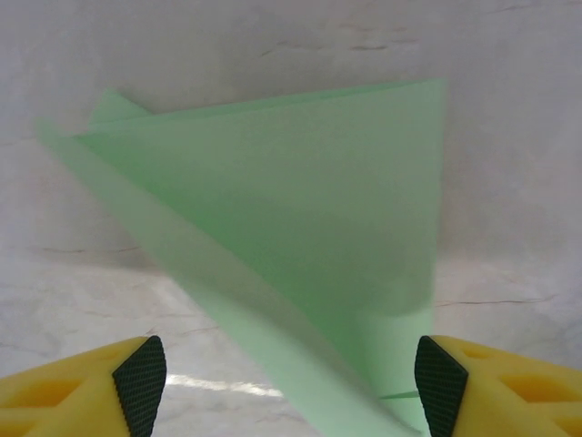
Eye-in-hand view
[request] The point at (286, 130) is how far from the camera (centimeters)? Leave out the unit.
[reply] 9.8
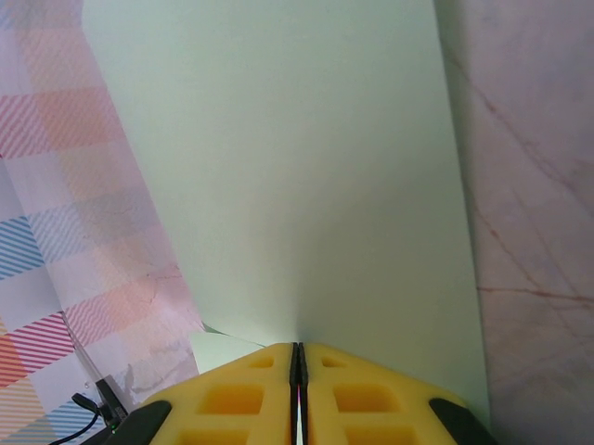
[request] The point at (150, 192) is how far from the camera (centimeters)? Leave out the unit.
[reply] 13.7
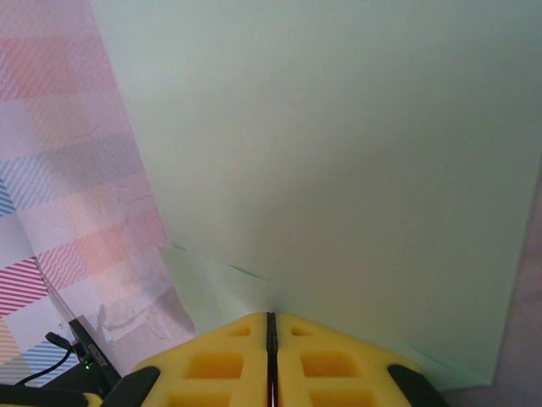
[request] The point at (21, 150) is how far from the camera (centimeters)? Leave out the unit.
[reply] 28.8
